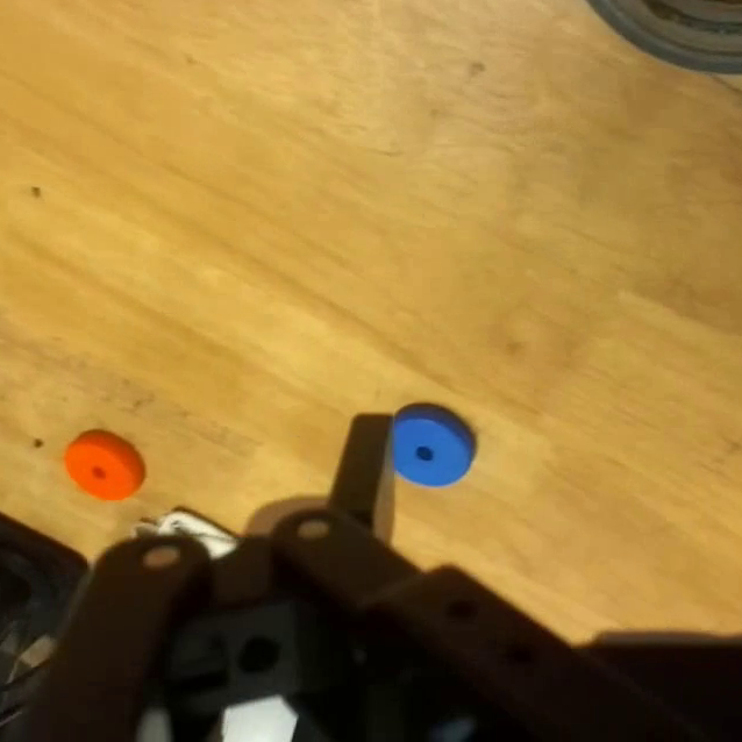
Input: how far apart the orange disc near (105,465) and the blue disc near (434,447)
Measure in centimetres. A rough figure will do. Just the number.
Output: 17
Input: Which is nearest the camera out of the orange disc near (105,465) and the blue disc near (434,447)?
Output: blue disc
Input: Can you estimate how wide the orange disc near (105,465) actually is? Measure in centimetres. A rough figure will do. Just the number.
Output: 4
